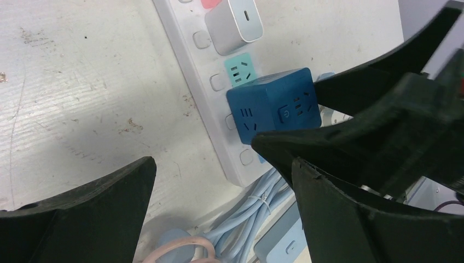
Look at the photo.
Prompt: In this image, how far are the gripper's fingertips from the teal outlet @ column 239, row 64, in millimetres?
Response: 133 millimetres

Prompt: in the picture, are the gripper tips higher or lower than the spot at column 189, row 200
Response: higher

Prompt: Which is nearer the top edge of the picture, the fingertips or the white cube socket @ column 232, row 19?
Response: the white cube socket @ column 232, row 19

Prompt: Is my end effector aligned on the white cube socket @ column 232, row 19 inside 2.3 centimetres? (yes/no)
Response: no

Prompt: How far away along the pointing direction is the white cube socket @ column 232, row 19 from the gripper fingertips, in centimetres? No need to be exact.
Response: 11 centimetres

